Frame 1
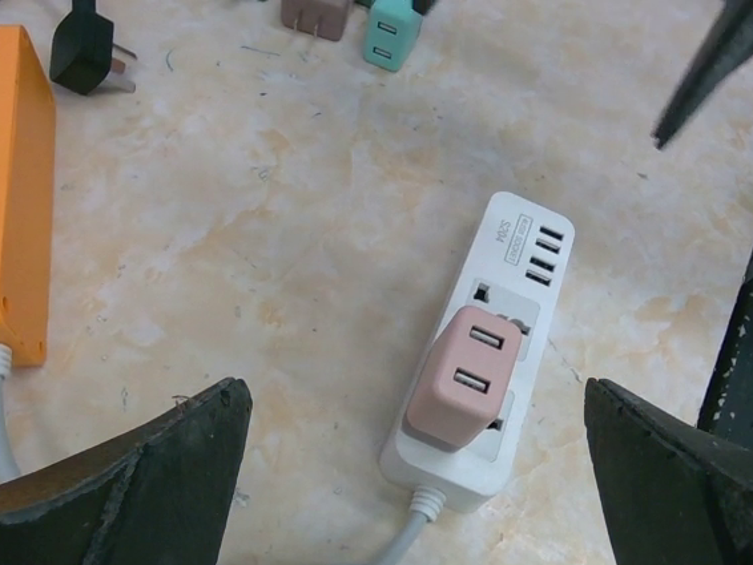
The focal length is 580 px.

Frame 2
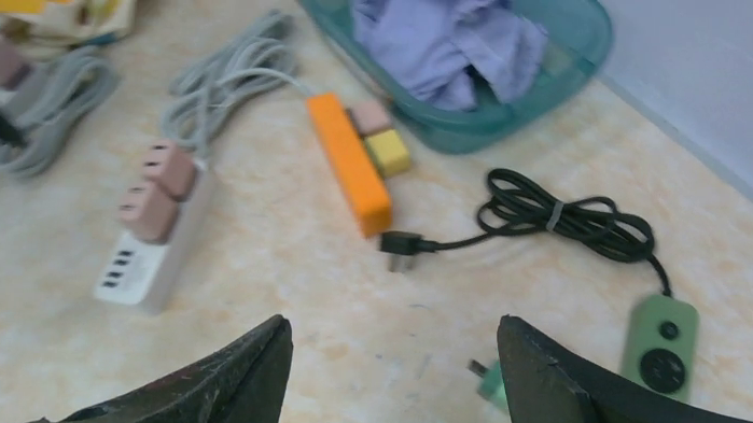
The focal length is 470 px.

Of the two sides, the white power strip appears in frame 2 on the left.
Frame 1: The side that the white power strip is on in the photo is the right.
